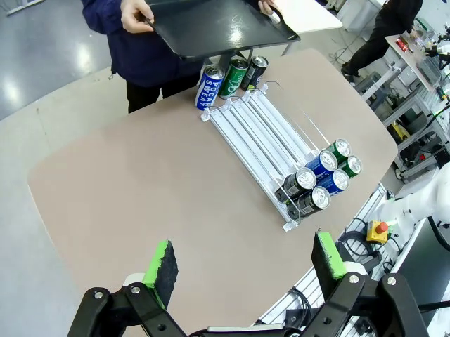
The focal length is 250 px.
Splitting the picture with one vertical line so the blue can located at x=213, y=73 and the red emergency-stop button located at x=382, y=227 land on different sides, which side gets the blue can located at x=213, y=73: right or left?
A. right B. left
B

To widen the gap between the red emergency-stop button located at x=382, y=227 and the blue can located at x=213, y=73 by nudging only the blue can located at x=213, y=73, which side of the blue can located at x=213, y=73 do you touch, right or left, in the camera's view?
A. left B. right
B

